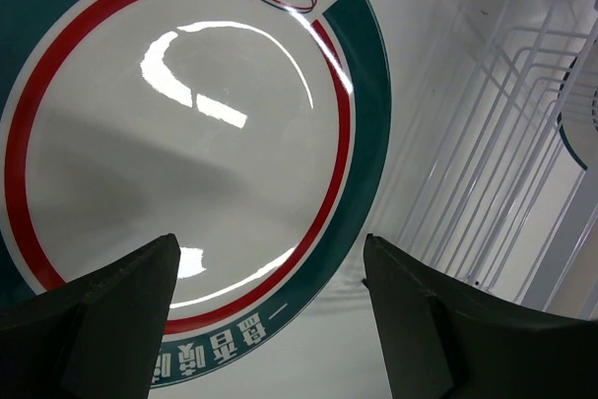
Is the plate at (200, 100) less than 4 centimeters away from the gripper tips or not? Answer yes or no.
No
